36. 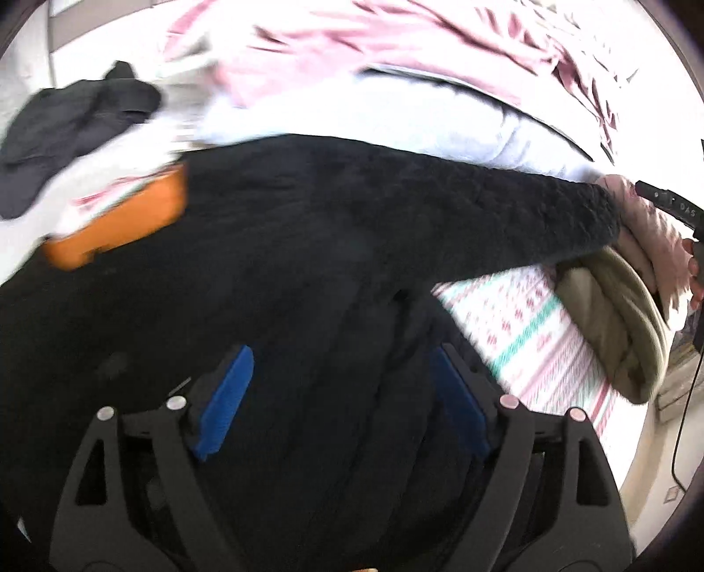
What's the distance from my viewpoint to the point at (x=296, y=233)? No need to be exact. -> 28 cm
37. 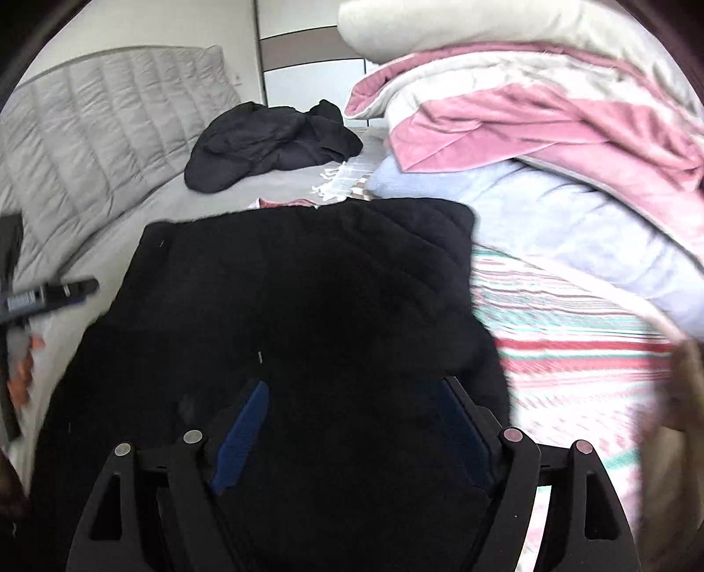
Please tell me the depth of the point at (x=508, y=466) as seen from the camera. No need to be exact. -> 6 cm
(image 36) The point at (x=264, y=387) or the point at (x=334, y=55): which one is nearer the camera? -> The point at (x=264, y=387)
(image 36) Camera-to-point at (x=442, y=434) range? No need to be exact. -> 18 cm
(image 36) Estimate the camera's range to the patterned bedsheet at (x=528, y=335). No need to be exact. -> 27 cm
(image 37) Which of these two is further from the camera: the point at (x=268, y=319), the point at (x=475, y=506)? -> The point at (x=268, y=319)
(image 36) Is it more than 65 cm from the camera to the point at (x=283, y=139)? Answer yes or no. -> No
